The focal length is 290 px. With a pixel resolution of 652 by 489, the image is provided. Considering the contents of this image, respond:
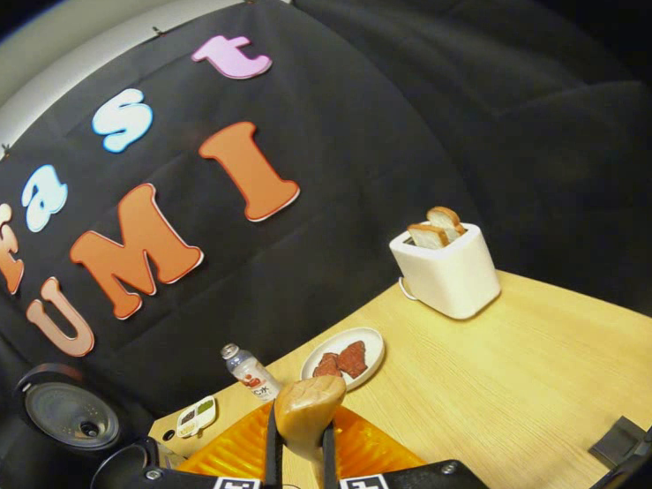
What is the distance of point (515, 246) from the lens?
759 millimetres

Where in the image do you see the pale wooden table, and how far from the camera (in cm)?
(523, 375), 28.6 cm

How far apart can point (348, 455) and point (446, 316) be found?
0.53m

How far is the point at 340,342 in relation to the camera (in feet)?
2.14

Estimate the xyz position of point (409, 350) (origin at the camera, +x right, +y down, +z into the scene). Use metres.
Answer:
(0.170, 0.230, 0.502)

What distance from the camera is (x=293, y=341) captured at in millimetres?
803

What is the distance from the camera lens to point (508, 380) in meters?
0.30

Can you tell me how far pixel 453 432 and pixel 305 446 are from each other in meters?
0.31

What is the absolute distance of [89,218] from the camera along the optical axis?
625 mm

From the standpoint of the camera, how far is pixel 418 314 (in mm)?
605

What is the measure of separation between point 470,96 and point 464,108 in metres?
0.05

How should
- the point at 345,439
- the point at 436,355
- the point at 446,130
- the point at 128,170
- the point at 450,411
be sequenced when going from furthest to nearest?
the point at 446,130 → the point at 128,170 → the point at 436,355 → the point at 450,411 → the point at 345,439

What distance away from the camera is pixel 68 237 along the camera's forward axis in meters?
0.61

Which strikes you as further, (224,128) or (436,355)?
(224,128)

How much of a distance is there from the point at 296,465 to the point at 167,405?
72.3cm

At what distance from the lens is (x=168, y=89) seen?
2.099ft

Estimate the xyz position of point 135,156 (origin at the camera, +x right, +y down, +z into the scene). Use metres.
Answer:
(-0.532, -0.309, 0.645)

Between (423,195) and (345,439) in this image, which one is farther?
(423,195)
